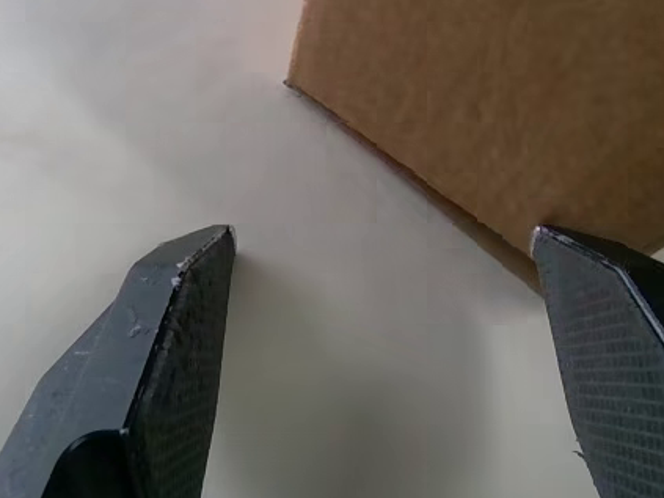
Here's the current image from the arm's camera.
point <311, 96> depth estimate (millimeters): 118
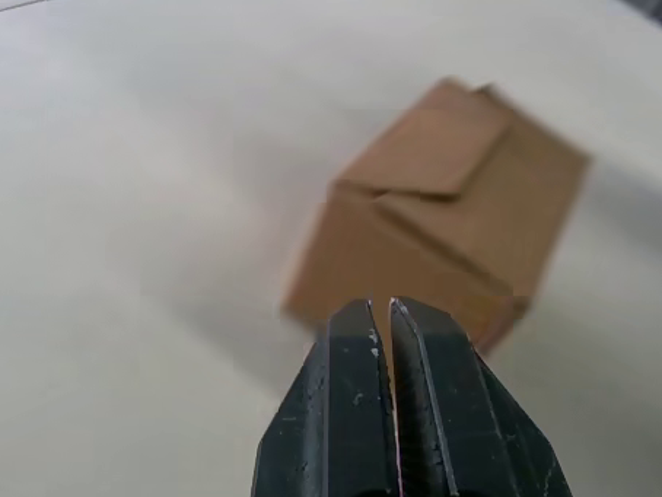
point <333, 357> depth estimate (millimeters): 72
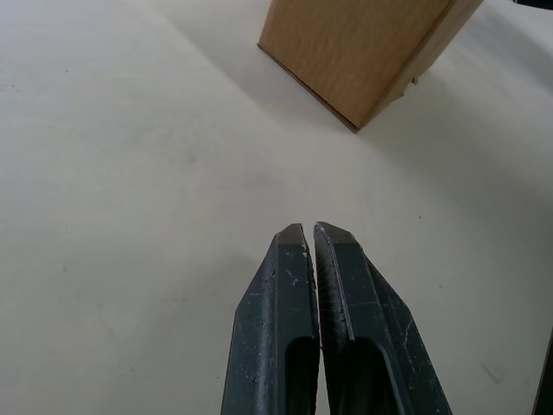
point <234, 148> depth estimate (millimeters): 134
